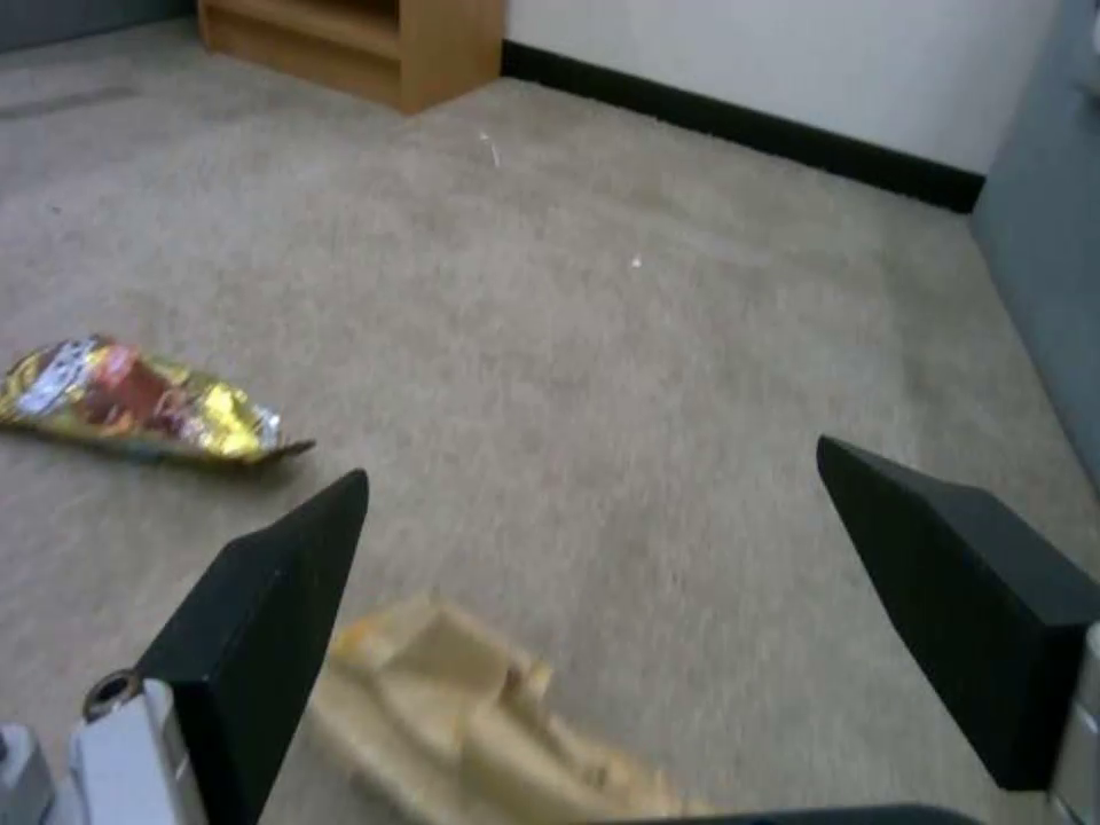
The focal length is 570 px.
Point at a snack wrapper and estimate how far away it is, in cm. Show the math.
Pixel: (139, 400)
Opposite edges: (147, 457), (168, 361)
Size in pixels = √((168 - 147)² + (457 - 361)²) = 98 px
True size ≈ 5.8 cm
Depth = focal length · true size / size in pixels = 570 · 5.8 / 98 = 33.7 cm
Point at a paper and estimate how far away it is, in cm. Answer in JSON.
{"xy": [458, 698], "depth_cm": 20.3}
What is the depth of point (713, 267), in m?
0.624
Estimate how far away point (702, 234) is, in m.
0.686
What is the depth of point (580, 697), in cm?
26.8
